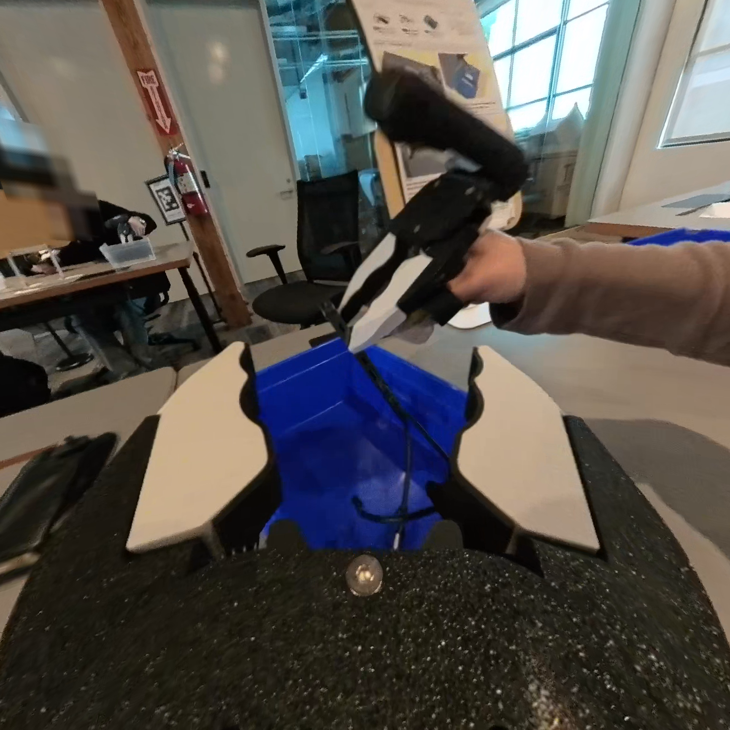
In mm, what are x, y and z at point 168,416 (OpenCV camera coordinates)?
(-54, 14, 84)

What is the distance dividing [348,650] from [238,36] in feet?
14.007

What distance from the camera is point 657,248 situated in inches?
8.93

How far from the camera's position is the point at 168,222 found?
2414 millimetres

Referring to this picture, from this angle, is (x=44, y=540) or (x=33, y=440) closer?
(x=44, y=540)

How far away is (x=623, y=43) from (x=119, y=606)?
511.3cm

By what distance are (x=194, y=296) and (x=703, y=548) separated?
2185 mm

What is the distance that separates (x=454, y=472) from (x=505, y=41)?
6.450 metres

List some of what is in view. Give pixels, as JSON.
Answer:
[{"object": "black cable", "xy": [408, 454]}, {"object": "office chair", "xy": [316, 245]}]

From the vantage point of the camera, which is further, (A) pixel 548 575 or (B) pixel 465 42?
(B) pixel 465 42

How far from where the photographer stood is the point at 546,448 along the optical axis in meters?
0.075

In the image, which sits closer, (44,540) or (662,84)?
(44,540)

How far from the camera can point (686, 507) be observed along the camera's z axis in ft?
0.929

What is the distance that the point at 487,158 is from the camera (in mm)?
198

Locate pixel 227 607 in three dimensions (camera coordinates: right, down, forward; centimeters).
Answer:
(-2.0, 3.6, 4.5)

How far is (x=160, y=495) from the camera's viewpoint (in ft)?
0.210

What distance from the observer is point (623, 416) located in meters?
0.383

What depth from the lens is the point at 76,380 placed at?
7.276ft
